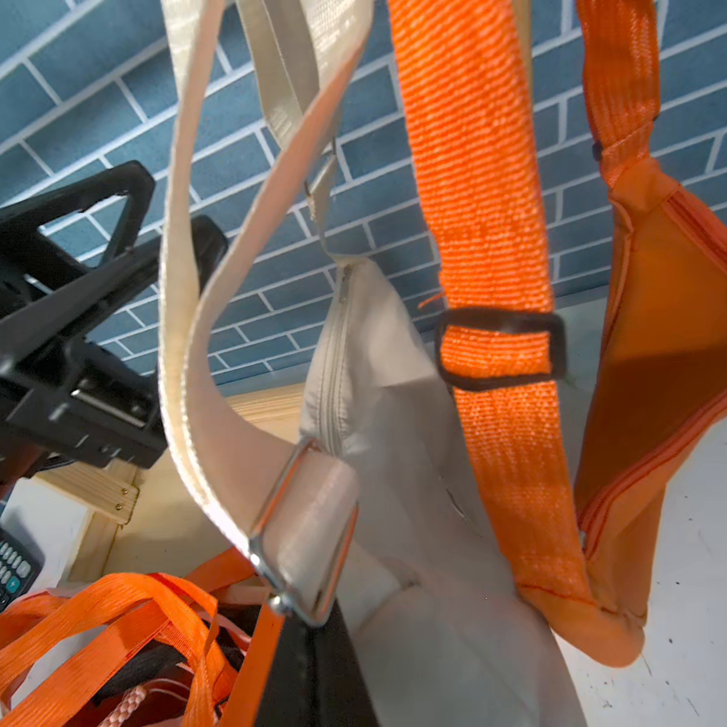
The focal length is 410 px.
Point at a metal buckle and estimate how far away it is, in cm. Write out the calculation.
Position in the image: (486, 319)
Endpoints: (499, 308), (501, 387)
Size in pixels = sqrt((501 - 499)^2 + (387 - 308)^2) = 79 px
True size: about 1.8 cm
Depth = focal length * true size / size in pixels = 410 * 1.8 / 79 = 9.3 cm
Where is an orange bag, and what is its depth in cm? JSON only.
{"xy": [481, 168], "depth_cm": 8.1}
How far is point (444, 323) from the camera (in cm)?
10.1
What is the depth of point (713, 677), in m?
0.281
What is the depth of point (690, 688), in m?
0.282
